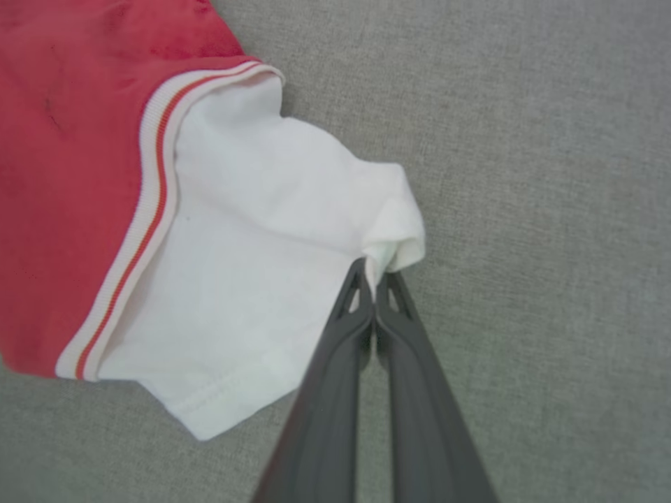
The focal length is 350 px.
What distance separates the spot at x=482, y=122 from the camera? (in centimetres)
14.5

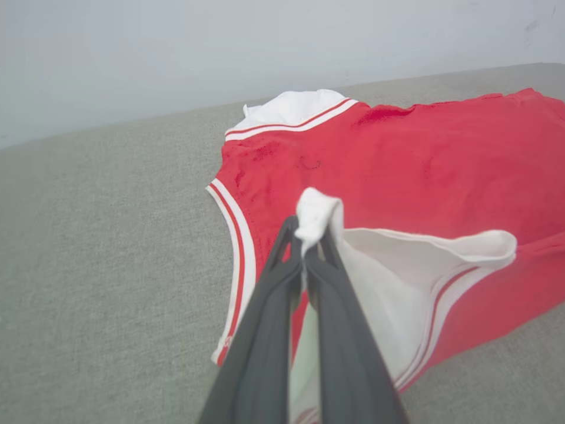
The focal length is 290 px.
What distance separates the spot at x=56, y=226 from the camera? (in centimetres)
26.5

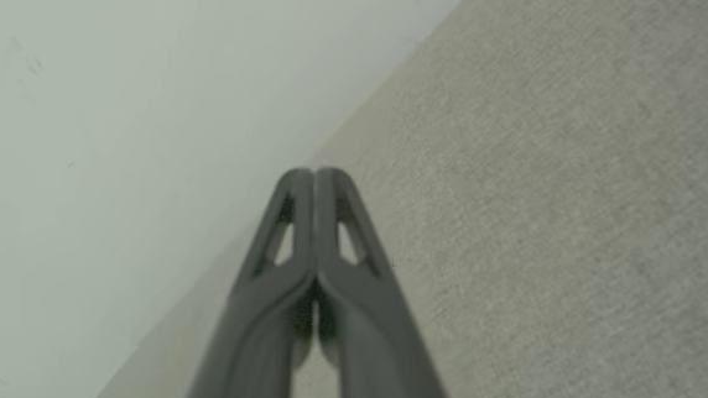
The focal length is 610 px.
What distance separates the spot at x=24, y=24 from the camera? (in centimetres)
60.9

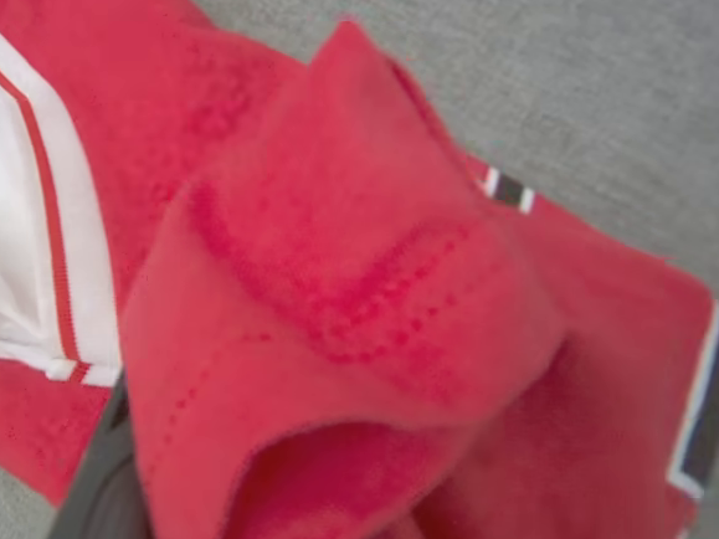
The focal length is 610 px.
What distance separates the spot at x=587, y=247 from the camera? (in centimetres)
15.4

